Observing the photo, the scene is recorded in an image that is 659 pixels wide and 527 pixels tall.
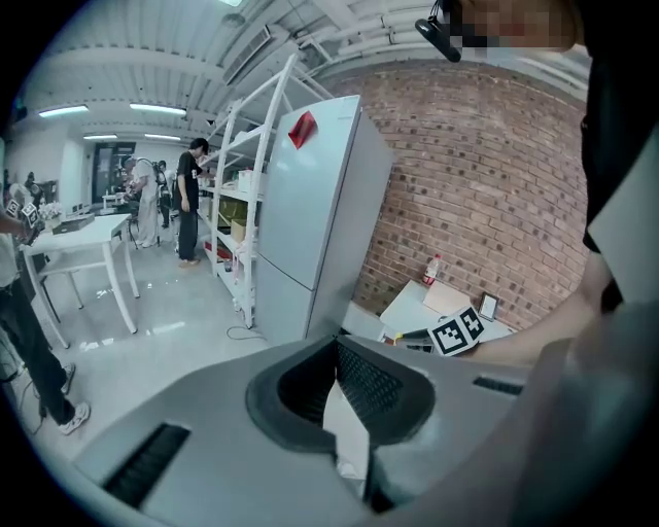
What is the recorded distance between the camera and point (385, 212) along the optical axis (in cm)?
106.3

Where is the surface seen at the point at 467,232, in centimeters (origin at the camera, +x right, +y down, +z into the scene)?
(82.0, -17.9, 76.7)

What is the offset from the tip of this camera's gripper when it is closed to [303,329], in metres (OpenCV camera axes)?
(-0.177, 0.330, 0.706)

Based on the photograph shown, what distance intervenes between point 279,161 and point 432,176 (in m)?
0.942

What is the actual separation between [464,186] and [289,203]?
1.034 m

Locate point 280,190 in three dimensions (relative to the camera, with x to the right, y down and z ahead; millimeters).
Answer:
(-279, -372, 754)

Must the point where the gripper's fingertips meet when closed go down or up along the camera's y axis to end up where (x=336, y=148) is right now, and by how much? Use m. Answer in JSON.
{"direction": "up", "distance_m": 0.498}

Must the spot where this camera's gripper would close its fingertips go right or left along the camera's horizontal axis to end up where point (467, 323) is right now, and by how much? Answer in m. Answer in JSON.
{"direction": "right", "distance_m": 0.230}

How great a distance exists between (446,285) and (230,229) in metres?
1.953

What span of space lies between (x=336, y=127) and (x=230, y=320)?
5.059ft

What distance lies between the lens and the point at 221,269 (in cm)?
156.5

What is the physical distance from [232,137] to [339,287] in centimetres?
267.5

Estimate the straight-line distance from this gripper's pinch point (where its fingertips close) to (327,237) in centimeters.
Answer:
57.8

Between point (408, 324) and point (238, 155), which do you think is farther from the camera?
point (238, 155)

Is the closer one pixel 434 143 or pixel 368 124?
pixel 368 124

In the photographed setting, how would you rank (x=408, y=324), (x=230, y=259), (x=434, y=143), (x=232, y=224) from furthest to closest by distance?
1. (x=230, y=259)
2. (x=232, y=224)
3. (x=434, y=143)
4. (x=408, y=324)

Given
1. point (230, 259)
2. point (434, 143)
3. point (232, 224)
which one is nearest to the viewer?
point (434, 143)

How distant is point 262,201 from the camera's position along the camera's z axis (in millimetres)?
872

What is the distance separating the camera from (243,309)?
1147 mm

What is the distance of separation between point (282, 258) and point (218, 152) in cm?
171.3

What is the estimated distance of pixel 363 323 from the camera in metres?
1.269

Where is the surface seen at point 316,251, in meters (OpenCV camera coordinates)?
(-0.073, -0.042, 0.662)

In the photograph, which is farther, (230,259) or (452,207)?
(230,259)

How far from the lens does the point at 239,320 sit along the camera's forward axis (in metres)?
1.196

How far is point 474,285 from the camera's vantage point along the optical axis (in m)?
0.775

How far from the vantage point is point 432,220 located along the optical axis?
88.6cm

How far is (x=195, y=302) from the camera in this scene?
46.48 inches
